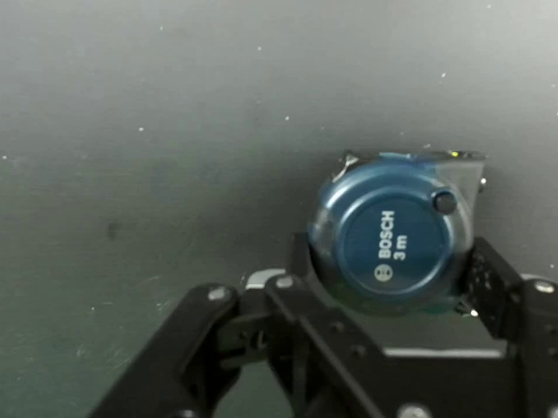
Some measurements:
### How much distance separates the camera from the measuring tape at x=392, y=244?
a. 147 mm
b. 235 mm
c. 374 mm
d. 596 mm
a

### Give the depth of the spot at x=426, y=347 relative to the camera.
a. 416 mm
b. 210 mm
b

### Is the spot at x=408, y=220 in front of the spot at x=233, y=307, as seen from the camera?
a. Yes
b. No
b

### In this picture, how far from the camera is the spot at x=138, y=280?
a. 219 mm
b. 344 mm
a

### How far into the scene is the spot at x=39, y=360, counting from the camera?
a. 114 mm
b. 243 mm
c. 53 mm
b

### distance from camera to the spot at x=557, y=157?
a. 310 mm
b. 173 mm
b

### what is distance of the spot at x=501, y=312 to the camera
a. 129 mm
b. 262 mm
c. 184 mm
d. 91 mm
a

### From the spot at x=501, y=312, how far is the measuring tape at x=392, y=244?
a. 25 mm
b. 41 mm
b

